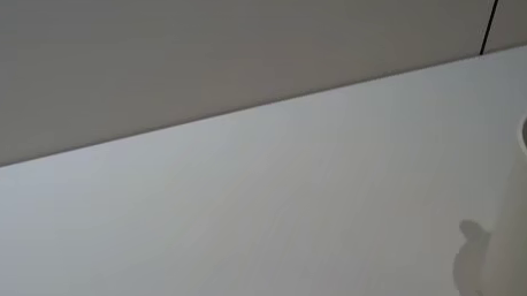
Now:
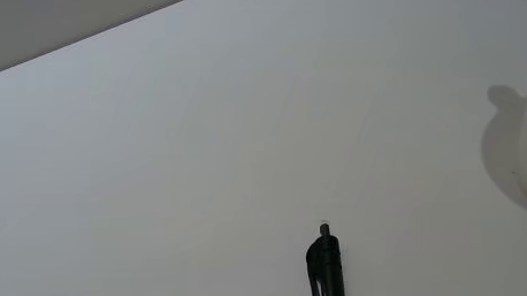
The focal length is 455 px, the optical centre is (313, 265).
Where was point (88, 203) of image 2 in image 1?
[117, 284]
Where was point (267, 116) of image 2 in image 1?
[278, 225]
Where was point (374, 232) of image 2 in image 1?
out of view
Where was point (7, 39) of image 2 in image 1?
[59, 136]
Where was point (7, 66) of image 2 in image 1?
[53, 156]
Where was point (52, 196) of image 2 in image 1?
[85, 275]
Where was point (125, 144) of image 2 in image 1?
[154, 236]
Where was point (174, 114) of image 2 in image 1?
[198, 214]
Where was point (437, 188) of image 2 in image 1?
out of view
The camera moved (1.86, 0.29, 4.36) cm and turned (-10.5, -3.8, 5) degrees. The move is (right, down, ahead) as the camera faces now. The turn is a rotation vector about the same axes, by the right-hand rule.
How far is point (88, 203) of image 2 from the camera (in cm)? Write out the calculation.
Same point in image 1: (117, 284)
Lens distortion: small
Without the rotation = (117, 284) rotated by (10.5, 3.8, -5) degrees = (150, 216)
Disparity in x = 150 - 88 = 62 px
Pixels from centre = 150 - 313 = -163 px
Depth = (focal length * move right - pixels from centre * move ahead) / disparity = (455 * 1.86 - (-163) * 4.36) / 62 = (846.3 - (-710.68)) / 62 = 1556.98 / 62 = 25.1 cm
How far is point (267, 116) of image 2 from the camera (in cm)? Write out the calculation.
Same point in image 1: (278, 225)
Lens distortion: small
Without the rotation = (278, 225) rotated by (10.5, 3.8, -5) degrees = (300, 141)
Disparity in x = 300 - 267 = 33 px
Pixels from centre = 300 - 313 = -13 px
Depth = (focal length * move right - pixels from centre * move ahead) / disparity = (455 * 1.86 - (-13) * 4.36) / 33 = (846.3 - (-56.68)) / 33 = 902.98 / 33 = 27.4 cm
